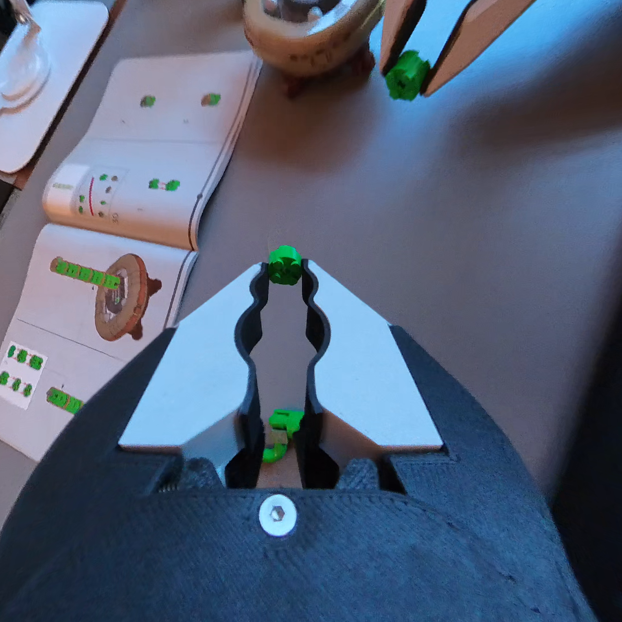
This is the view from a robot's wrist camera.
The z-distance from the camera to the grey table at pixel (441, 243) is 204 millimeters.
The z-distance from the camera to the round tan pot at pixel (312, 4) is 197 millimeters.
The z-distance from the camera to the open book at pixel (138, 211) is 247 millimeters.
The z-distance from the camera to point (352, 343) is 91 millimeters.
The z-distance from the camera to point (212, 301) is 104 millimeters.
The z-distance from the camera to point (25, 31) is 359 millimeters.
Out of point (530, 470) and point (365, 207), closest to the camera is point (530, 470).
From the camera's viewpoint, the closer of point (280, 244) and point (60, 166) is point (280, 244).
